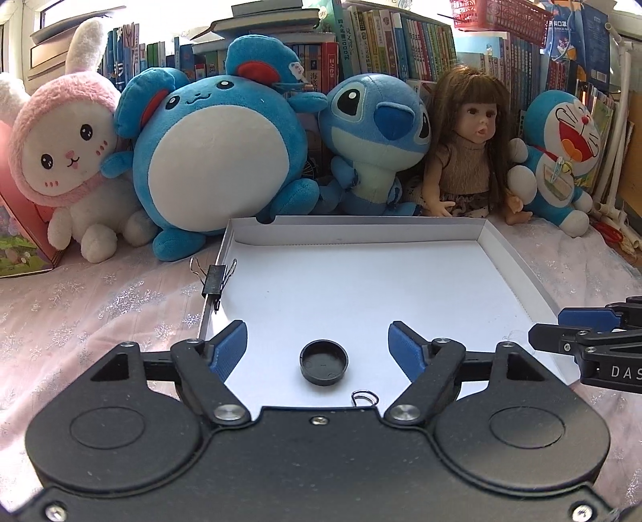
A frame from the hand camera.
Prompt: How far is the spot at pixel (x=371, y=370) located from the round black plastic cap at (x=324, y=362)?
a. 7cm
b. 4cm
Response: b

Prompt: How far is the spot at pixel (x=299, y=347) from where the picture was taken?
a. 21cm
b. 5cm
c. 14cm
d. 9cm
Response: a

Prompt: Can you tell if the spot at pixel (x=346, y=100) is closer to the camera than the round black plastic cap at (x=324, y=362)?
a. Yes
b. No
Response: b

Prompt: Please tell me the depth of the spot at pixel (x=478, y=148) as seen from the camera.
a. 20cm
b. 6cm
c. 35cm
d. 11cm
Response: c

Prompt: Checking: how far is the spot at pixel (x=201, y=381) from my camera right now?
a. 10cm
b. 7cm
Response: b

Prompt: Is the spot at pixel (x=166, y=373) or is the spot at pixel (x=371, y=370) the farther one from the camera?
a. the spot at pixel (x=166, y=373)
b. the spot at pixel (x=371, y=370)
Response: b

